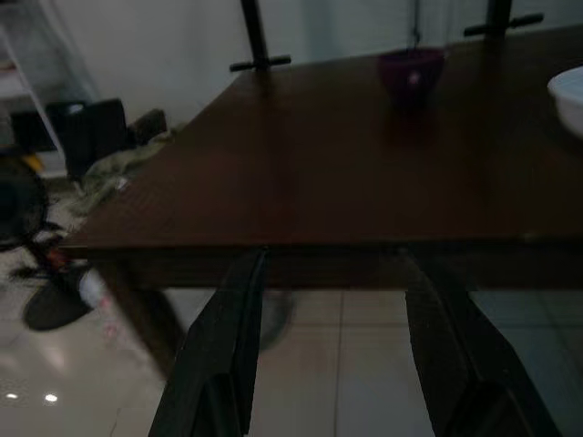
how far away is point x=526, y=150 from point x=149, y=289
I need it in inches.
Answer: 16.0 in.
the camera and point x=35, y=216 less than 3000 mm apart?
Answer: Yes.
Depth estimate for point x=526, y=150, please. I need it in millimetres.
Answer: 356 mm.
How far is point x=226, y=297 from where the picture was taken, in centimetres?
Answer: 8.1 cm.
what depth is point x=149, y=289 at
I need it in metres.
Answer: 0.400 m.
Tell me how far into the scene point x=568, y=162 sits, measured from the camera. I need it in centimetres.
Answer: 32.7 cm.
